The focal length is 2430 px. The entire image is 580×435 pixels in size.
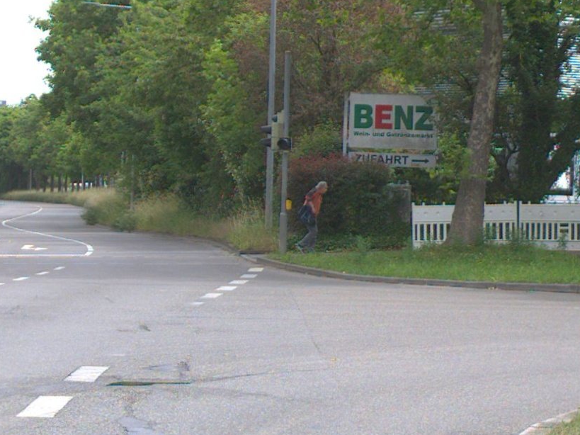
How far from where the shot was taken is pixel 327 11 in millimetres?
57971

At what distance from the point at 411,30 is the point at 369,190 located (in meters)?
5.77

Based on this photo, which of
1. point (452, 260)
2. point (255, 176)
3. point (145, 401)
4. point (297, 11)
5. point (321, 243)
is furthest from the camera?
point (255, 176)

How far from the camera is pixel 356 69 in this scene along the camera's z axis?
59.5 metres

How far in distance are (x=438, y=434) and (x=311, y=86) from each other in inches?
1440

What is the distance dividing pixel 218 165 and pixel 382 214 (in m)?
21.8

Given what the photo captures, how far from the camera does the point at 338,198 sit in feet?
171

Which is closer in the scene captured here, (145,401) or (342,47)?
(145,401)

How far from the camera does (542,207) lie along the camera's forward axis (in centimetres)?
4928

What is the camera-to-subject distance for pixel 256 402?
1725 centimetres

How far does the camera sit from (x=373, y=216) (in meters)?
53.8

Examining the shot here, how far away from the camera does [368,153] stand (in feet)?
181

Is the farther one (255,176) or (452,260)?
(255,176)

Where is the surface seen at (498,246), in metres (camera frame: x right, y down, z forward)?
(3.95, 0.54, 46.11)

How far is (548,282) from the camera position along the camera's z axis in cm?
3814

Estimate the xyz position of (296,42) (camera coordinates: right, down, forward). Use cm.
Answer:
(16, -414, 5767)

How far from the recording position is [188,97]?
7184 centimetres

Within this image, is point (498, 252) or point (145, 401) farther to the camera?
point (498, 252)

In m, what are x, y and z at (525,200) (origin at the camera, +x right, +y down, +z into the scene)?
(5.20, -0.37, 53.72)

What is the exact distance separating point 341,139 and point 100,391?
125 feet

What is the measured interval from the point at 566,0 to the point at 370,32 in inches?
354

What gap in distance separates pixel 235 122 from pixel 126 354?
135 ft

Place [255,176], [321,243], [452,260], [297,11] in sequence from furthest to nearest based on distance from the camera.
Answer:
[255,176] > [297,11] > [321,243] > [452,260]
